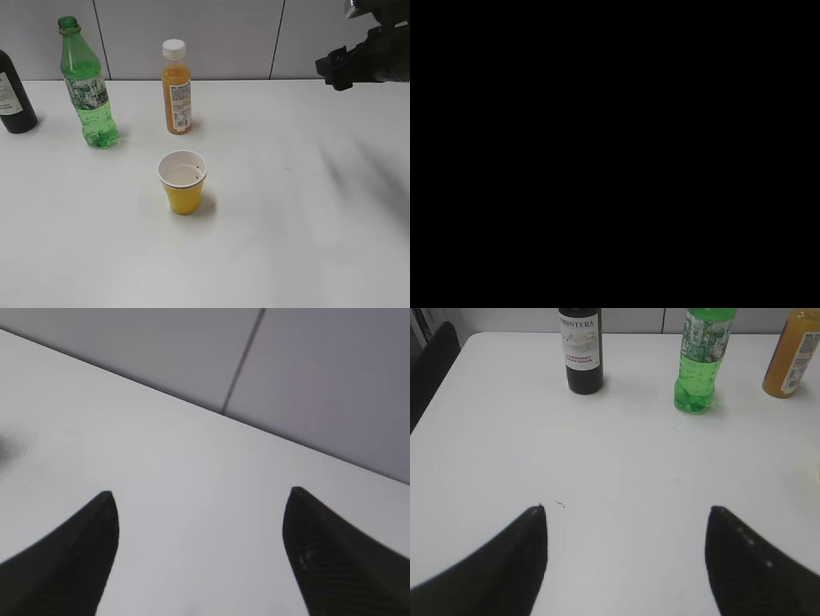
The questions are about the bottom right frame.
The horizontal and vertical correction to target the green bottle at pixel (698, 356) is 9.9 cm right and 2.3 cm up.
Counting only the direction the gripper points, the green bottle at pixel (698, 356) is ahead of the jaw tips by 35.7 cm.
